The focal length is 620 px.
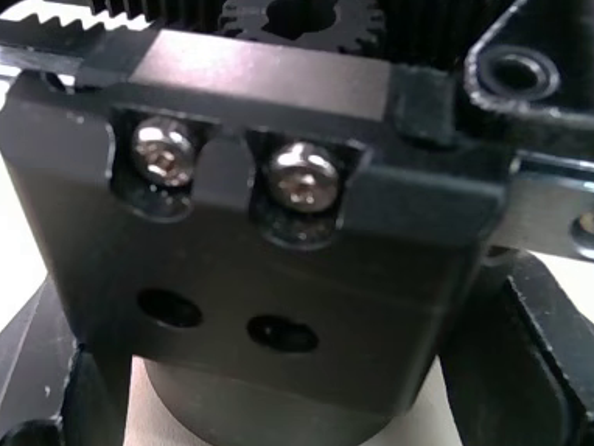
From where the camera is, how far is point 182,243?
0.049 metres

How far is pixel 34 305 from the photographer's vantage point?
0.221 ft

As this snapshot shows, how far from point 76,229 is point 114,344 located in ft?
0.049

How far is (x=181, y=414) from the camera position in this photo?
0.088 m

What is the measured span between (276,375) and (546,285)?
34 mm

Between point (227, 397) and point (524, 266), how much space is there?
0.038 metres

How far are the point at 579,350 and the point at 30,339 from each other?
5.7 cm

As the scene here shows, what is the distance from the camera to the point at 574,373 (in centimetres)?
6.3

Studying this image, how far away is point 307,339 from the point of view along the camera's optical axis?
56 mm

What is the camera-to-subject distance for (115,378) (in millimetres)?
71

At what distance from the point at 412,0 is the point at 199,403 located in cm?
5.4

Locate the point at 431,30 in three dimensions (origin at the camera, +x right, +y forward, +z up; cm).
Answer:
(1.5, 6.9, 2.2)

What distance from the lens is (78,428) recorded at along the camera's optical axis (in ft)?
0.198

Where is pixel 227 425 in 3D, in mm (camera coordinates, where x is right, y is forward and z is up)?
(-9, 79, -26)

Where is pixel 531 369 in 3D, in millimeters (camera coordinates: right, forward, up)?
(24, 66, -15)

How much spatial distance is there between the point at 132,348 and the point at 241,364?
1.1 centimetres

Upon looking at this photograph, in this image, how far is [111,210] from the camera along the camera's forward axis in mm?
48

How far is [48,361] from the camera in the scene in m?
0.061
